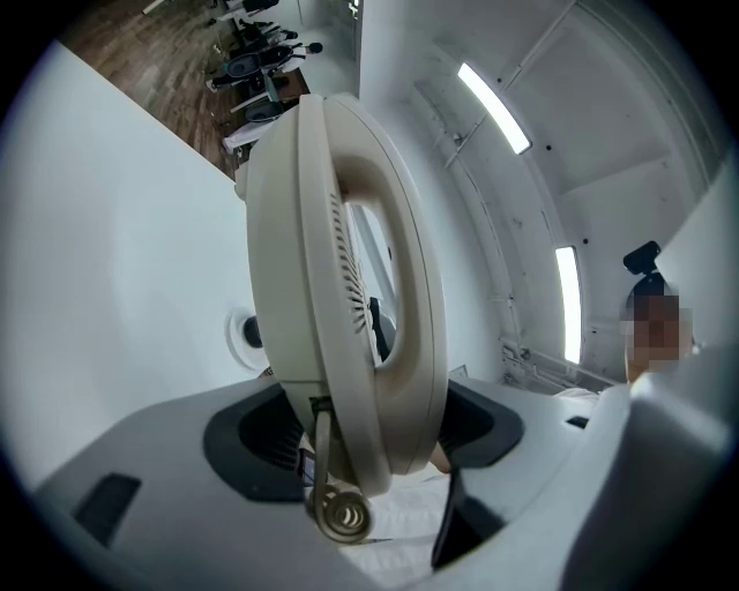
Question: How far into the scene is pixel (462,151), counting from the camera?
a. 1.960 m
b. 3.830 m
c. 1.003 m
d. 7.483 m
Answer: a

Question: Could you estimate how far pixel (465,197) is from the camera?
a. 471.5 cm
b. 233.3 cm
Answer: b

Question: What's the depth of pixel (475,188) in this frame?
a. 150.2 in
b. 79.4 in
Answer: b

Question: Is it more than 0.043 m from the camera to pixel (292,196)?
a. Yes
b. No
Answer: a

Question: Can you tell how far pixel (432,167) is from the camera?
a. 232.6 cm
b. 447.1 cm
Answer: a

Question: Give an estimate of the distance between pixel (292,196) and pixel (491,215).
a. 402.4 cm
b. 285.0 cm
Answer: b

